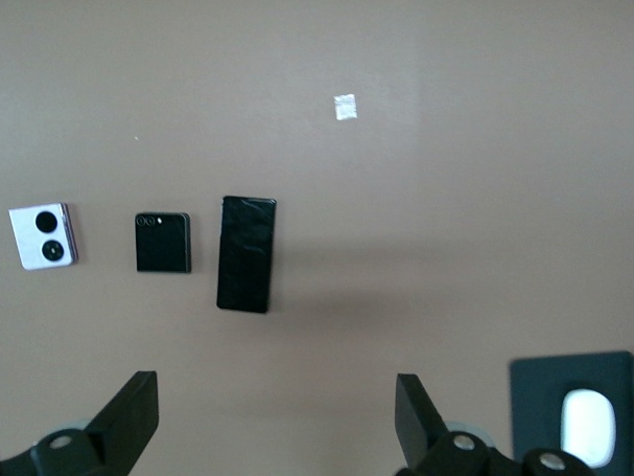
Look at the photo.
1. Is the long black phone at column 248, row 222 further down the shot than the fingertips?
no
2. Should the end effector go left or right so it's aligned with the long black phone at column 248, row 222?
left
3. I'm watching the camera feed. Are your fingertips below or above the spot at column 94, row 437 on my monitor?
above
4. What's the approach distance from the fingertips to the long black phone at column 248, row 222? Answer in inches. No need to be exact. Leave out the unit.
15
